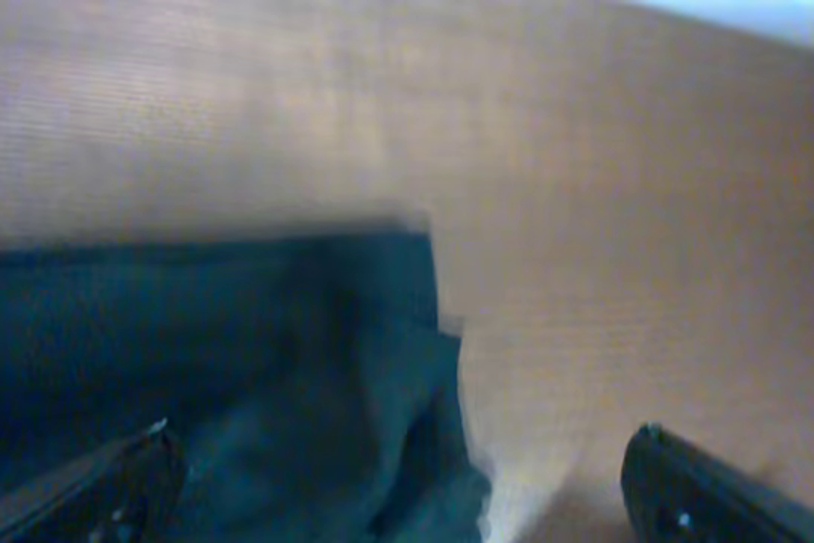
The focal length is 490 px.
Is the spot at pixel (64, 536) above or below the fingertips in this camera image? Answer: below
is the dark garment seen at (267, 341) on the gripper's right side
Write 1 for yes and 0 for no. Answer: 0
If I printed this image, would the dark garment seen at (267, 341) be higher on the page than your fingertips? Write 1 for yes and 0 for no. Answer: 1
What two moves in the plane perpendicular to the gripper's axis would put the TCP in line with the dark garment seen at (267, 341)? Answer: 5.0 cm to the left; 2.7 cm down
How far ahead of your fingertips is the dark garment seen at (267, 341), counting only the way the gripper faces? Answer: around 7.9 cm
